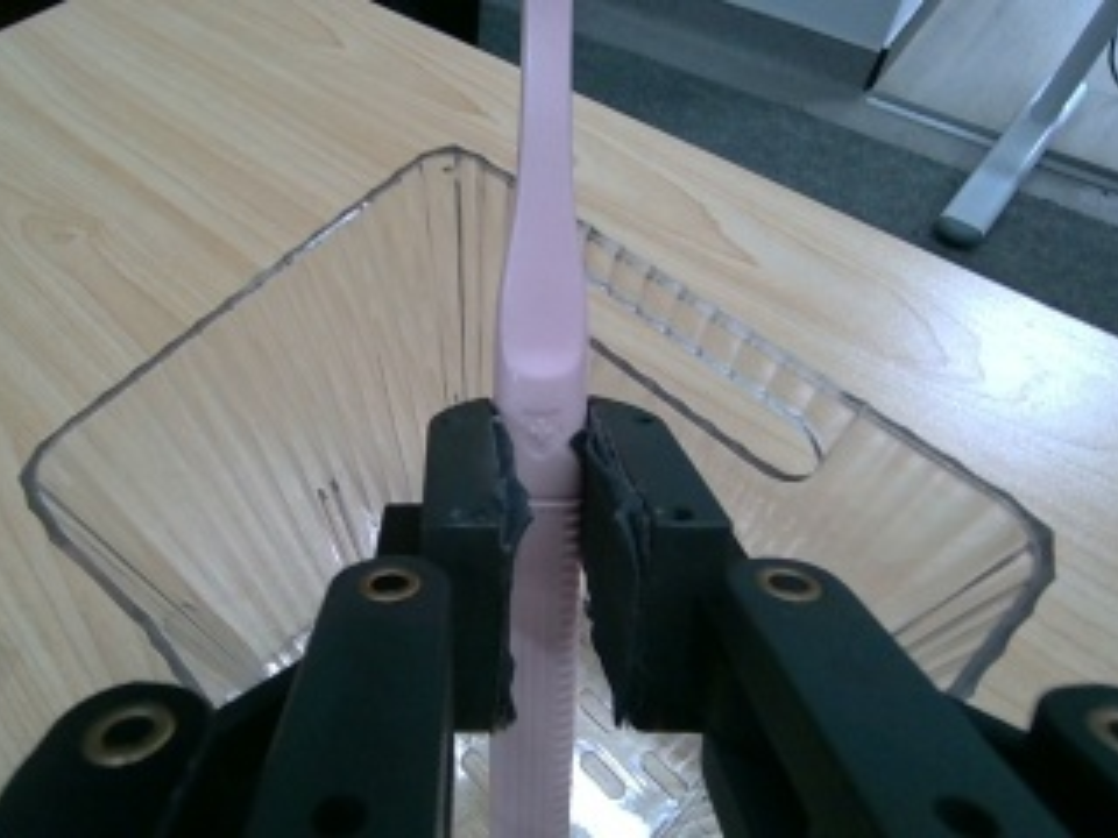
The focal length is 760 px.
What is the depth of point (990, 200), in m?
1.103
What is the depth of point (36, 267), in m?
0.287
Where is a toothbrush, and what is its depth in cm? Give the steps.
Location: (543, 288)
Edges: (501, 418), (581, 419)
Apparent span = sqrt((581 - 501)^2 + (419 - 418)^2) = 80 px
Real span: about 1.0 cm
Depth = focal length * real span / apparent span = 760 * 1.0 / 80 = 9.5 cm
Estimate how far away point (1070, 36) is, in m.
1.363
